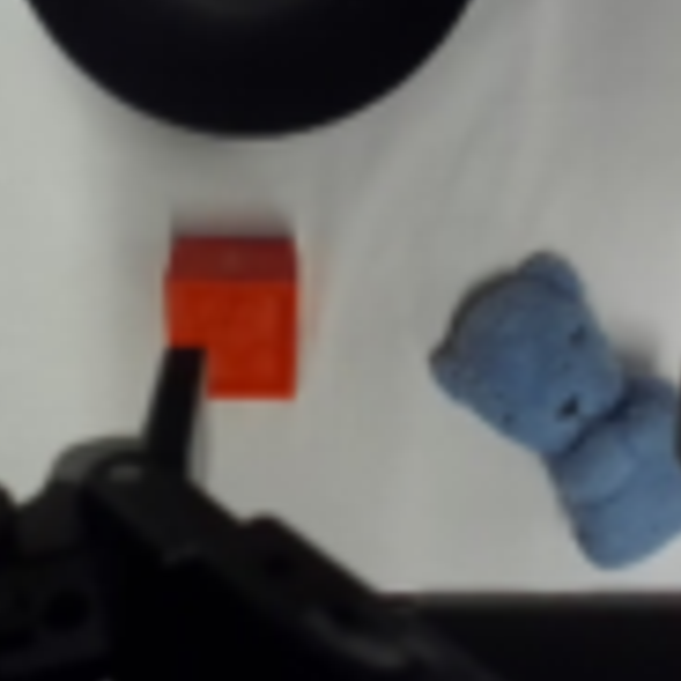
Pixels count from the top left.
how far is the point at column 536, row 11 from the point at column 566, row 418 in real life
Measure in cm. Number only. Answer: 17.6
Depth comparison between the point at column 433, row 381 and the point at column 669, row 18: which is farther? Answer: point at column 433, row 381
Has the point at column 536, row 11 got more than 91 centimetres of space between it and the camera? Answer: No.
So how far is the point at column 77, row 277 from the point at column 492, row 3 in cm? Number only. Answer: 22.5
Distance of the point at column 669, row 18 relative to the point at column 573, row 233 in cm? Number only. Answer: 10.2
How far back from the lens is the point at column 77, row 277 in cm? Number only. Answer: 41.6
